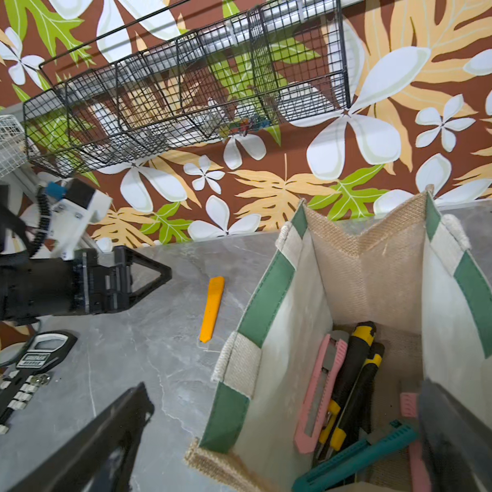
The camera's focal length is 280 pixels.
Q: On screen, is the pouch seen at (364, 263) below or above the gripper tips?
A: above
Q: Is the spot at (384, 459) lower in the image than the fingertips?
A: yes
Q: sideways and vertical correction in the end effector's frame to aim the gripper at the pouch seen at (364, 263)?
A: right by 3.5 inches, then down by 2.2 inches
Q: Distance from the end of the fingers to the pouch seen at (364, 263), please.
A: 8.4 inches
